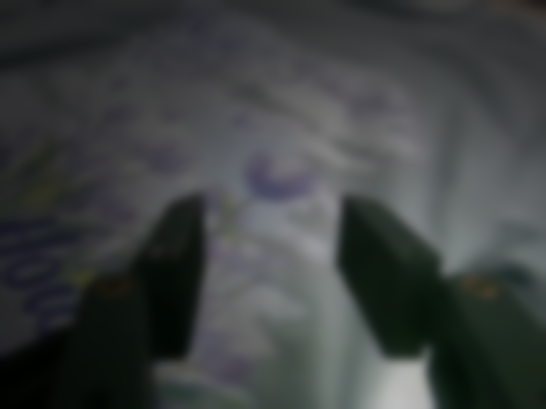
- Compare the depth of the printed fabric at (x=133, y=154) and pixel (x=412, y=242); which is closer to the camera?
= pixel (x=412, y=242)
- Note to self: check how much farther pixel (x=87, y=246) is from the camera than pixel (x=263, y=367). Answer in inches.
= 0.9
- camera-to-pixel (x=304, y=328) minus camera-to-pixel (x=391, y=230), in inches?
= 1.8
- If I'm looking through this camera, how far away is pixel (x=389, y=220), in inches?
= 3.5
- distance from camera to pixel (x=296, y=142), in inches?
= 7.7
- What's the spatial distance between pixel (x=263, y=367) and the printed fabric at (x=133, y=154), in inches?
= 4.7
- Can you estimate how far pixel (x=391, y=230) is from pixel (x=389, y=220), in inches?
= 0.2
